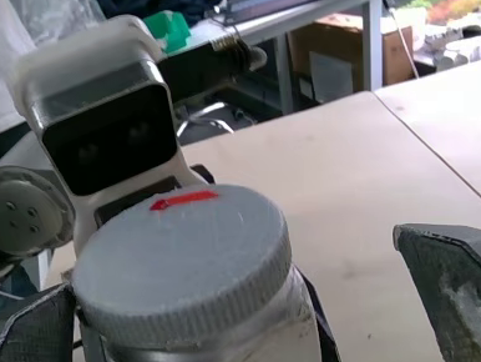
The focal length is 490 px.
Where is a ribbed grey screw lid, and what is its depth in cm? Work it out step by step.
Location: (196, 257)
Edges: (84, 309), (285, 221)
Size in the image = sqrt((285 - 84)^2 + (309 - 221)^2) = 219 px
Real size: about 4.4 cm
Depth = focal length * real size / size in the image = 490 * 4.4 / 219 = 9.8 cm
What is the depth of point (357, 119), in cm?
55.9
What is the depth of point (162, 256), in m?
0.101
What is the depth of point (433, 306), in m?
0.088
